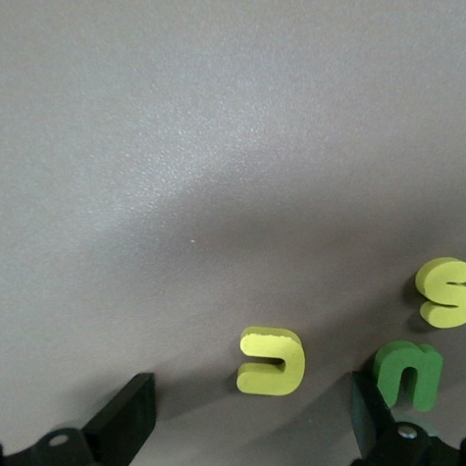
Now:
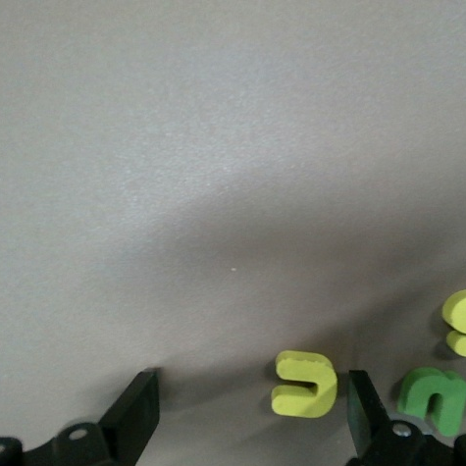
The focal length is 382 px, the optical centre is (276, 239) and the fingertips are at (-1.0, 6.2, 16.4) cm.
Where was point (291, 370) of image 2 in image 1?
[256, 345]
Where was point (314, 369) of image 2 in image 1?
[280, 344]
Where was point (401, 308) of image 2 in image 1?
[376, 282]
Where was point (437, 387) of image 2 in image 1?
[410, 360]
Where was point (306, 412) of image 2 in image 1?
[273, 389]
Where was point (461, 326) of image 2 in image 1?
[435, 295]
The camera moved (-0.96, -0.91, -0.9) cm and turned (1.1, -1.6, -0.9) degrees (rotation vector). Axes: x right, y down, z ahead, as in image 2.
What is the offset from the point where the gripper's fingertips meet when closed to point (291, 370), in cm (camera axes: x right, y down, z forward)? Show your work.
In image 1: (256, 345)
Lens distortion: small
Without the rotation = (256, 345) rotated by (-1.1, 1.6, 0.9) degrees = (265, 353)
Disparity in x = 265 - 291 = -26 px
Pixels from centre = 265 - 276 = -11 px
Depth = (focal length · move right - pixels from centre · move ahead) / disparity = (382 · (-0.96) - (-11) · (-0.9)) / (-26) = (-366.72 - 9.9) / (-26) = -376.62 / (-26) = 14.5 cm
Right of the camera = (x - centre x) · depth / focal length = (291 - 276) · 14.5 / 382 = 0.6 cm
Down from the camera = (y - centre y) · depth / focal length = (370 - 239) · 14.5 / 382 = 5.0 cm
Offset = (right, down, depth) - fingertips = (0.6, 5.0, 14.5) - (-1.0, 6.2, 16.4) = (1.6, -1.2, -1.9) cm
Between the fingers? maybe
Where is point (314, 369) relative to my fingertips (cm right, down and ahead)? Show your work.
In image 1: (280, 344)
Lens distortion: small
Without the rotation = (280, 344) rotated by (-1.1, 1.6, 0.9) degrees = (289, 352)
Disparity in x = 289 - 314 = -25 px
Pixels from centre = 289 - 276 = 13 px
Depth = (focal length · move right - pixels from centre · move ahead) / disparity = (382 · (-0.96) - 13 · (-0.9)) / (-25) = (-366.72 - (-11.7)) / (-25) = -355.02 / (-25) = 14.2 cm
Right of the camera = (x - centre x) · depth / focal length = (314 - 276) · 14.2 / 382 = 1.4 cm
Down from the camera = (y - centre y) · depth / focal length = (369 - 239) · 14.2 / 382 = 4.8 cm
Offset = (right, down, depth) - fingertips = (1.4, 4.8, 14.2) - (-1.0, 6.2, 16.4) = (2.4, -1.4, -2.2) cm
Between the fingers? maybe
